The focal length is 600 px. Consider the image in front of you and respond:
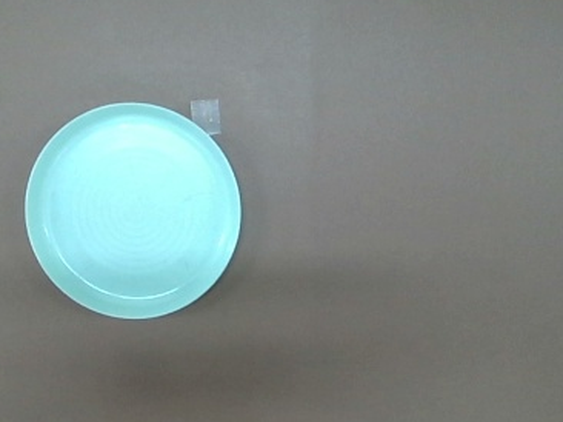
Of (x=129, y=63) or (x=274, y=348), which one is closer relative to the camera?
(x=129, y=63)

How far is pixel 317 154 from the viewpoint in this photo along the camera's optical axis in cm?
53.0

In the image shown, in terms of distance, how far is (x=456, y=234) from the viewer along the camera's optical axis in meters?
0.551

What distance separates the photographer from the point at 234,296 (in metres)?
0.534

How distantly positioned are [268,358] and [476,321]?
0.627 ft

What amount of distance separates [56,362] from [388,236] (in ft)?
1.060

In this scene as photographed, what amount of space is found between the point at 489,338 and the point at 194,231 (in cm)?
28.6

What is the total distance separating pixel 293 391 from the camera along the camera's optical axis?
21.59 inches

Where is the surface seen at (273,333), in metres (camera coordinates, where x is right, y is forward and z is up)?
(-0.008, 0.541, -0.112)

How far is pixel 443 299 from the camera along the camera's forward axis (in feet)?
1.823

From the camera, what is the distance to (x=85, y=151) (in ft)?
1.659

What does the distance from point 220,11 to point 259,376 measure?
0.322 meters

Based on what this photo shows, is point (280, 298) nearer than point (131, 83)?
No

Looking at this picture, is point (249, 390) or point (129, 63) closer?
point (129, 63)

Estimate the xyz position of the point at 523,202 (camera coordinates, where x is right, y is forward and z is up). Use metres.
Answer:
(0.210, 0.554, 0.006)

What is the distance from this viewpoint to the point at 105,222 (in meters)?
0.514

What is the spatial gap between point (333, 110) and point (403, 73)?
0.218 ft

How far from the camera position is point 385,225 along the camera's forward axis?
543 mm

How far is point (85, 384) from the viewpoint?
0.526 m

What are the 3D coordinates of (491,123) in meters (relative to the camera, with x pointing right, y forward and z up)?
(0.177, 0.544, 0.073)

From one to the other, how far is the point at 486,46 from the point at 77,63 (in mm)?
345
